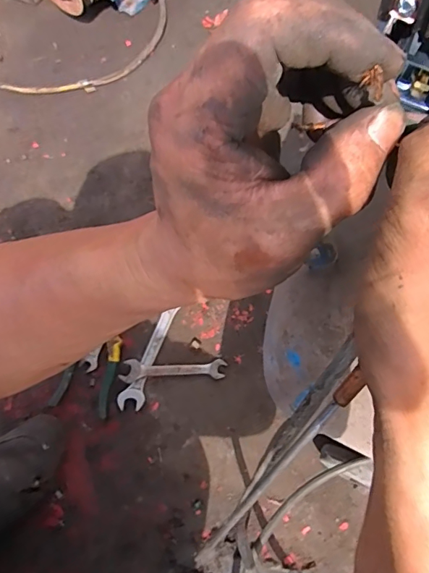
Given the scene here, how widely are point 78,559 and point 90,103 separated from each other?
2.503 ft

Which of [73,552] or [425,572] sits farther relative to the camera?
[73,552]

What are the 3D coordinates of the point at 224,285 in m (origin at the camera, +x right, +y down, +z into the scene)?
(0.005, -0.001, 0.171)

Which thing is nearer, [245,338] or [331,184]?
[331,184]

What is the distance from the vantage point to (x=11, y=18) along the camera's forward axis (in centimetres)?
98.8

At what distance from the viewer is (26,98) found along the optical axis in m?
0.903

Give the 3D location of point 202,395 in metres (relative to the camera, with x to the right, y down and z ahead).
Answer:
(-0.011, 0.158, 0.664)

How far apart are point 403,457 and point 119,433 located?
0.598 metres

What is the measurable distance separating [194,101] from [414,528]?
0.129 metres

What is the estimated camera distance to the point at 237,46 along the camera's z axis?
11.8cm

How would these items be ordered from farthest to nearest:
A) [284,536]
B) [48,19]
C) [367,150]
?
1. [48,19]
2. [284,536]
3. [367,150]

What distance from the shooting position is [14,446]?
0.637 meters

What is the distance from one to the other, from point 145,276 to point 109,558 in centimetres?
54.7

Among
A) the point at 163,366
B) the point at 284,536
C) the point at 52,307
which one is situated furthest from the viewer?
the point at 163,366

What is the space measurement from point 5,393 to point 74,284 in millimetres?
135

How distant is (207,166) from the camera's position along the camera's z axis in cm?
14.2

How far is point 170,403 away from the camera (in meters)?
0.664

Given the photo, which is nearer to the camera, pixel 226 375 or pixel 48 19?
pixel 226 375

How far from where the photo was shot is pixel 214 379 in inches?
26.34

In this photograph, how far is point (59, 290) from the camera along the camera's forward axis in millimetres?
232

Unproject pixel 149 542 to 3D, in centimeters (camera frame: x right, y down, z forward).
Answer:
(-7.8, 33.3, 60.8)

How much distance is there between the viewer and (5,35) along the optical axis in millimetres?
957

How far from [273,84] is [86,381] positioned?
0.632 m
